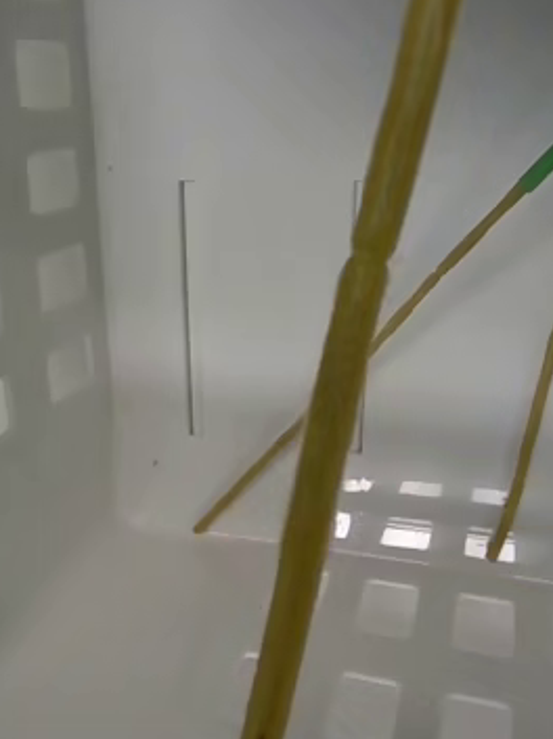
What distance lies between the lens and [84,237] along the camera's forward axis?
22.5 cm

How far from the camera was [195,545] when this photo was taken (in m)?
0.248

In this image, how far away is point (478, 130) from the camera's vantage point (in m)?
0.203

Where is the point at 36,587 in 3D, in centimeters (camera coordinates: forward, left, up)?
(21.7, 6.6, -6.0)

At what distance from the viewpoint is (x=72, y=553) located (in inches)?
9.18

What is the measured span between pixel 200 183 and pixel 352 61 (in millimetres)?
48

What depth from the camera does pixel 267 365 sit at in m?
0.233

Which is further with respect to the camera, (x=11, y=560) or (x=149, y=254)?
(x=149, y=254)

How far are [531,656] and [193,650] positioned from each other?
0.084m

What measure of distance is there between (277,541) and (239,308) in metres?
0.071

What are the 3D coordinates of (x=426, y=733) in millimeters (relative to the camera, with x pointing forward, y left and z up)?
(182, -34, -82)

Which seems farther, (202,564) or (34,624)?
(202,564)

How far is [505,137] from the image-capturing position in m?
0.202

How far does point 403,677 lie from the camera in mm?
199

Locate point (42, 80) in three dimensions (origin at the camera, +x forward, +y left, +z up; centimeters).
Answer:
(20.1, 5.7, 7.0)

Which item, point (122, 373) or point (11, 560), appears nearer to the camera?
point (11, 560)

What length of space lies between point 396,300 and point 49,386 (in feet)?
0.308

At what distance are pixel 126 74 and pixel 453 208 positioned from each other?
0.298 feet

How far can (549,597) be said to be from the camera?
22.4 centimetres

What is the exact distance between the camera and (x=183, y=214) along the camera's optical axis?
22.6 cm
